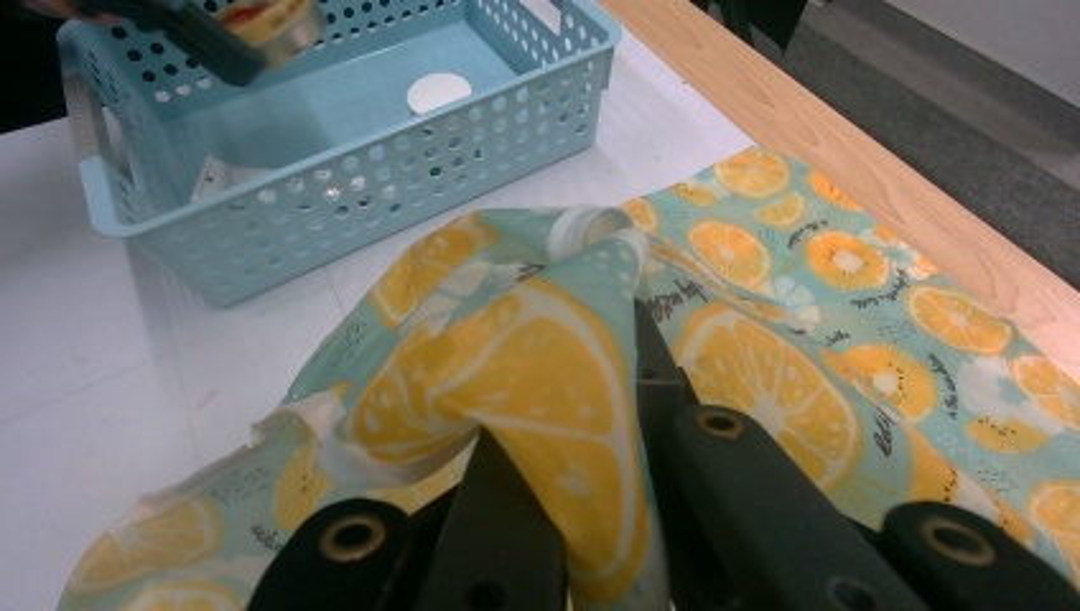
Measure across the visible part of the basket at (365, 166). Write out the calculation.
Physical size ≈ 28.3 cm
Edge pixels: (84, 171), (593, 125)
Size in pixels = √((593 - 84)² + (171 - 125)²) = 511 px
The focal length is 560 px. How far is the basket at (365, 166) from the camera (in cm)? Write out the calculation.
Depth = focal length × physical size / size in pixels = 560 × 28.3 / 511 = 31.0 cm
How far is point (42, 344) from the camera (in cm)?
31.4
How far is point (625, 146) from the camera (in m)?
0.389
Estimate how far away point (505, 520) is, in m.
0.061
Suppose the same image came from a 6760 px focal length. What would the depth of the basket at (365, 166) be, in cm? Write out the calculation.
Depth = focal length × physical size / size in pixels = 6760 × 28.3 / 511 = 374.4 cm
